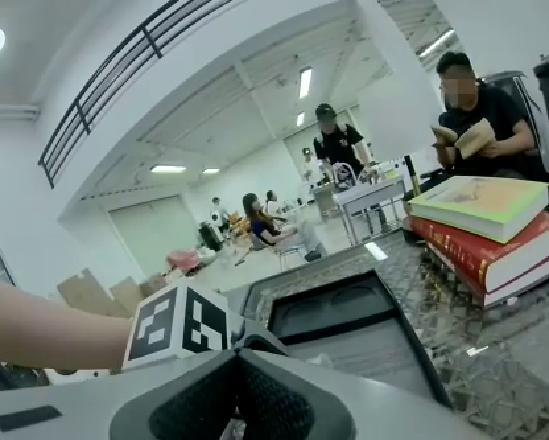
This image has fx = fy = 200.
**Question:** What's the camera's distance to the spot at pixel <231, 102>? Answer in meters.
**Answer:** 3.13

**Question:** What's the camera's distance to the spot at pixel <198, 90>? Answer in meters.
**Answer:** 2.40

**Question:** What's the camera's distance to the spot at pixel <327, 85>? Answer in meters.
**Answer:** 4.08

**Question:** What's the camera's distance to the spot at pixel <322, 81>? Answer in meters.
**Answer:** 3.82

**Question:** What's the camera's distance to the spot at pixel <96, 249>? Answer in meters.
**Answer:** 2.85

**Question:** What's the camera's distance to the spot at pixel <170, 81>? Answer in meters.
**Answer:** 1.80

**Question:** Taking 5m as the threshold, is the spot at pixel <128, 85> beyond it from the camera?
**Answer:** no

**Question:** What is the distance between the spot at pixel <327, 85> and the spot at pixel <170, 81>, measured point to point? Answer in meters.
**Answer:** 3.49

